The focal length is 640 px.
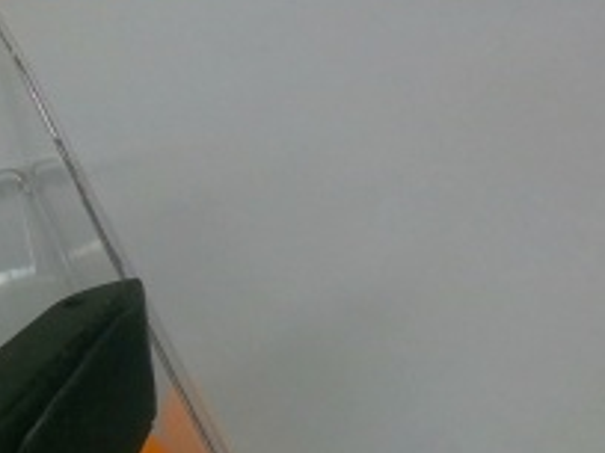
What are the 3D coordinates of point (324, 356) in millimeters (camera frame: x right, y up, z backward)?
(8, -44, -216)

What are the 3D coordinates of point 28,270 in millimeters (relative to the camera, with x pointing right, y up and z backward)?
(-93, -16, -226)

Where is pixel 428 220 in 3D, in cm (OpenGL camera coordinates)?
(5.2, 0.2, -26.2)

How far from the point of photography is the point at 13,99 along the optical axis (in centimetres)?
27.8

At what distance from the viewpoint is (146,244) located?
9.35 inches

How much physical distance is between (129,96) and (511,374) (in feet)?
0.642

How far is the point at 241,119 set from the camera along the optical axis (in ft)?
0.940

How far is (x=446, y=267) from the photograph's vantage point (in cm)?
24.7

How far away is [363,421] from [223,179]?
11.4 cm

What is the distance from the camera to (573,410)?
0.700ft

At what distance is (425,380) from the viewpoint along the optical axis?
21.4 centimetres

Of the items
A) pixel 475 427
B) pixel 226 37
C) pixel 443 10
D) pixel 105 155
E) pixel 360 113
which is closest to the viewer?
pixel 475 427

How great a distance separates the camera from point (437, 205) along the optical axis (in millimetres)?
268

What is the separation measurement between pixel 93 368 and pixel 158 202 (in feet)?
0.603

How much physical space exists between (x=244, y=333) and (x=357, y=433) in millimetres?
51

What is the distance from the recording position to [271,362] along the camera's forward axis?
0.212 meters

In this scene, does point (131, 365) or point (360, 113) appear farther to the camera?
point (360, 113)

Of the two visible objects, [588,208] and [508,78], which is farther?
[508,78]

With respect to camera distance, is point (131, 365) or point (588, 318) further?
point (588, 318)

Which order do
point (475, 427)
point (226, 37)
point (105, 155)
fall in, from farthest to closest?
point (226, 37)
point (105, 155)
point (475, 427)

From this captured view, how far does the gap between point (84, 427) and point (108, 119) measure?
223 mm

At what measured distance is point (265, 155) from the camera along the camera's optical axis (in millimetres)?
274

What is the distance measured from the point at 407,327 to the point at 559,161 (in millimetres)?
127
